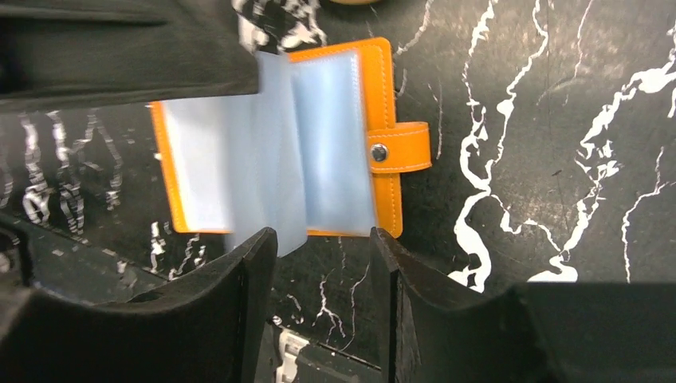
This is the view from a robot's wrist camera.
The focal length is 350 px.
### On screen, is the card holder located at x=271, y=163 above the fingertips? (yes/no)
yes

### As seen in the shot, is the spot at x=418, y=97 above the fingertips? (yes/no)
yes

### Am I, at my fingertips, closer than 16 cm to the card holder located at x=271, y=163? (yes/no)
yes

